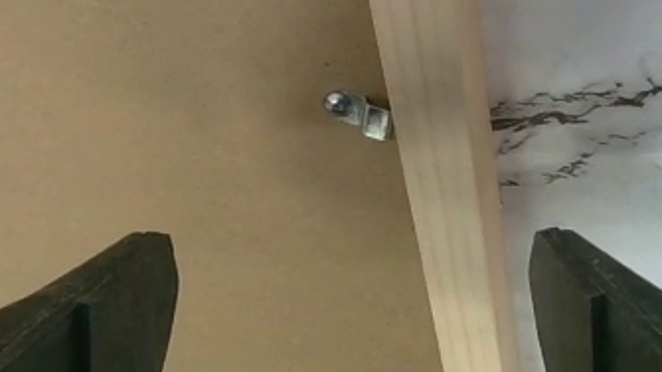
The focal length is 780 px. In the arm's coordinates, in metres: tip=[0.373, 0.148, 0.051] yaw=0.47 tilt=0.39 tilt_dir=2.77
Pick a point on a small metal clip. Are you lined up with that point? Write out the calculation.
Small metal clip: pixel (346, 105)
Going straight down, the gripper lands at: (397, 151)
Offset right in the image ≈ -0.011 m
Offset up in the image ≈ 0.011 m
Image right, in the arm's axes = (cos(yaw), sin(yaw)) = (cos(0.47), sin(0.47)) = (0.892, 0.453)
Image up, in the arm's axes = (-sin(yaw), cos(yaw)) = (-0.453, 0.892)
Move = offset right × image right + offset up × image up = -0.011 × (0.892, 0.453) + 0.011 × (-0.453, 0.892) = (-0.015, 0.005) m
Target = tip + move = (0.373, 0.148) + (-0.015, 0.005) = (0.358, 0.153) m
Distance to move = √((-0.015)² + 0.005²) = 0.016 m
Lined up (within 0.02 m)? 0.016 < 0.02, so yes
